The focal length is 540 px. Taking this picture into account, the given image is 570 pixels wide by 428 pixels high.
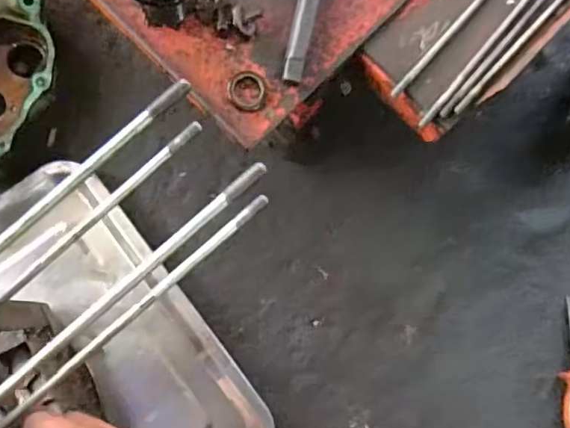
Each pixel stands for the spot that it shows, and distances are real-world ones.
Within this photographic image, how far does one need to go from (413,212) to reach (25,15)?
1.366ft

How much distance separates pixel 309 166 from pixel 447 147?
14.4cm

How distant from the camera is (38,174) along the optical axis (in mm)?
501

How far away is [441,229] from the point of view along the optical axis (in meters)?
0.576

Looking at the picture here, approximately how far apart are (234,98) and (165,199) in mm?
187

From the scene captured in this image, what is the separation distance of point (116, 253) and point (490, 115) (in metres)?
0.390

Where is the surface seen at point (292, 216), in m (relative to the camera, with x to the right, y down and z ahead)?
(0.006, 0.004, 0.540)

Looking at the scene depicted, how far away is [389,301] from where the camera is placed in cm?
54.8

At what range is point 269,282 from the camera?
52.3 centimetres

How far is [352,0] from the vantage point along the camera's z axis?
1.357 ft

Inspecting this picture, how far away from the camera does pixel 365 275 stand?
0.551 metres

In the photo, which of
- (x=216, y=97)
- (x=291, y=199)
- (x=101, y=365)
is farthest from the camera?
(x=291, y=199)

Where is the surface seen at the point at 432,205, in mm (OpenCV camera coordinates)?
(148, -6, 574)

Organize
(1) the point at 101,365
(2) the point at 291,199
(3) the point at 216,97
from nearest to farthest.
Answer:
(3) the point at 216,97 → (1) the point at 101,365 → (2) the point at 291,199

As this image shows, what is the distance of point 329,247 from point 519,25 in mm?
240

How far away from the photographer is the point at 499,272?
1.890 ft

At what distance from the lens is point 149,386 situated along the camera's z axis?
48.1 cm

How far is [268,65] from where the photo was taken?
1.290 ft

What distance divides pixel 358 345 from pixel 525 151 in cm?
25.6

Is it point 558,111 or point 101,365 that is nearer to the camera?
point 101,365

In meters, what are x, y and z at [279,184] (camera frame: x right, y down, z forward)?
(-0.008, -0.027, 0.534)

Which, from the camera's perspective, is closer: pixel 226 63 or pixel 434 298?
pixel 226 63

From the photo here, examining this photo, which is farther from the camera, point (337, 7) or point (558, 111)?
point (558, 111)
